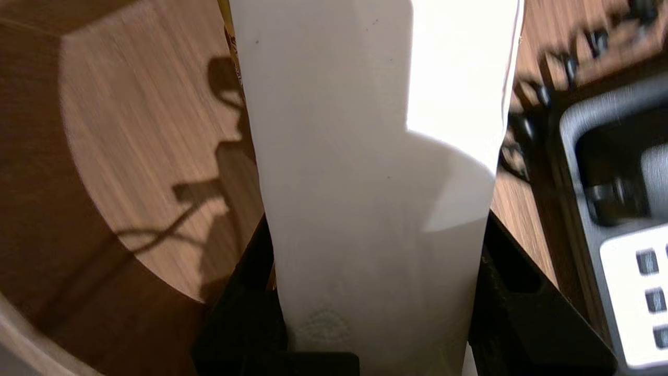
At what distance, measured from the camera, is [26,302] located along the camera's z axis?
19.2cm

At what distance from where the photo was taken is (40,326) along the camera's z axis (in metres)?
0.193

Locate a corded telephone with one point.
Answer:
(621, 245)

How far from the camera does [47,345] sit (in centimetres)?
19.1

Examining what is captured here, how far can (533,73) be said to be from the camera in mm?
182
